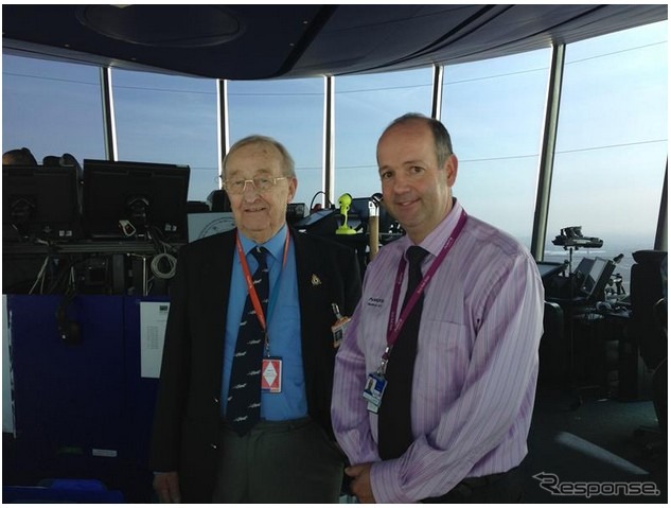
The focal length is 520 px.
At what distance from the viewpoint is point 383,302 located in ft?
4.30

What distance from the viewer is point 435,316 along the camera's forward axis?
3.83 feet

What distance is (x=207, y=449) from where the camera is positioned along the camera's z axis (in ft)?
4.73

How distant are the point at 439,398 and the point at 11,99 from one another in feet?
27.5

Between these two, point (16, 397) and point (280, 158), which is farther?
point (16, 397)

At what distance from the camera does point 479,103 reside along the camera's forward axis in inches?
262

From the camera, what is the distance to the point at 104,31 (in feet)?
23.1

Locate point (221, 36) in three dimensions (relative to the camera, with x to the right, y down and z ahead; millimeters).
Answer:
(-1636, -3106, 7453)

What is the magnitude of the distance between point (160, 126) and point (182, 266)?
7105 millimetres

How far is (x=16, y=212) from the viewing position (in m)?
2.42

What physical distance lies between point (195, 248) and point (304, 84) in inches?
295

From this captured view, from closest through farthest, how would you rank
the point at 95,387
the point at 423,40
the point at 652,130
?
1. the point at 95,387
2. the point at 652,130
3. the point at 423,40

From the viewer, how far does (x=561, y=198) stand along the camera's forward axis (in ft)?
20.1

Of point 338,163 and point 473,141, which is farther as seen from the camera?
point 338,163

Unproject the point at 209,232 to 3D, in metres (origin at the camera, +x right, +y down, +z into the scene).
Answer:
(-0.63, -0.11, 2.61)

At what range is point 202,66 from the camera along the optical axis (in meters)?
8.61

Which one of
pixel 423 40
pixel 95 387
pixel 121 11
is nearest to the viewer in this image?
pixel 95 387

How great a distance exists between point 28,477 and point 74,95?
6974mm

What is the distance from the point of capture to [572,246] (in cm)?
480

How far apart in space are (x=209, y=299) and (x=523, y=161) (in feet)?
19.1

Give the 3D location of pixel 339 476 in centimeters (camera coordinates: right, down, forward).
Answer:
(1, 68, 159)

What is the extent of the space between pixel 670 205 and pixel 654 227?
105 cm
